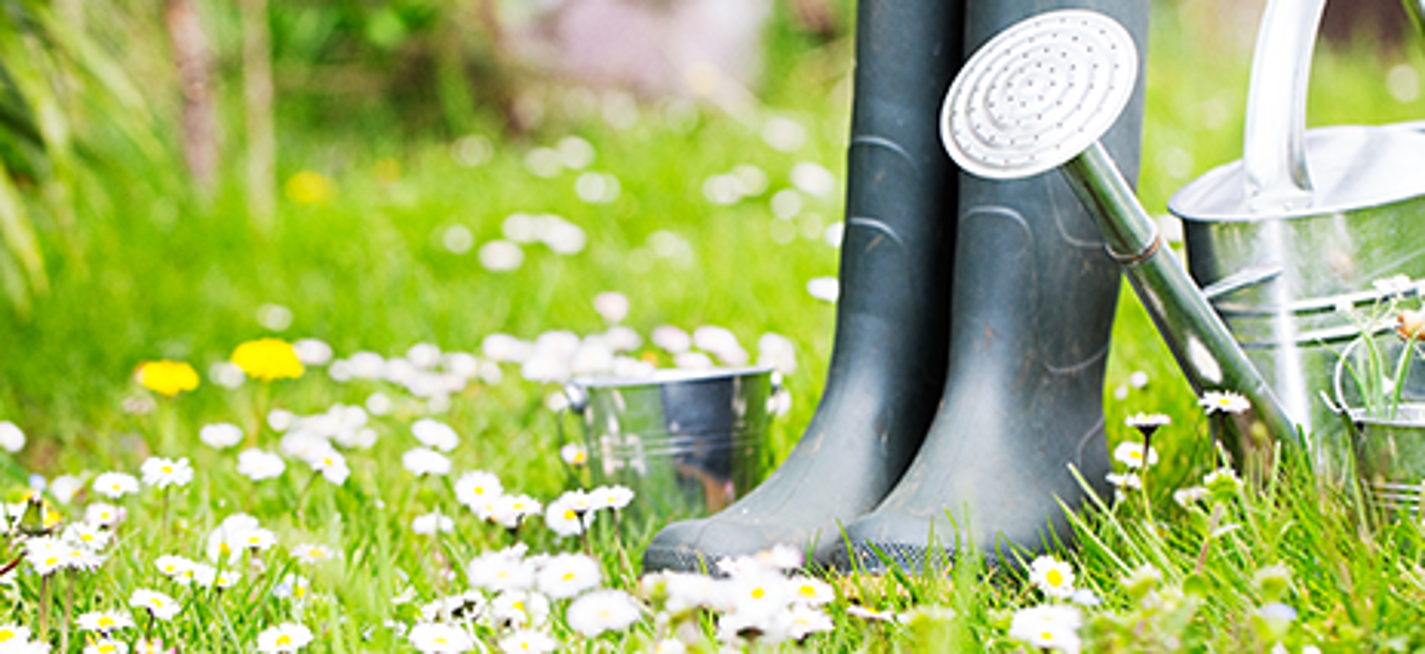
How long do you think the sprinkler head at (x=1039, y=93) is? 0.15m
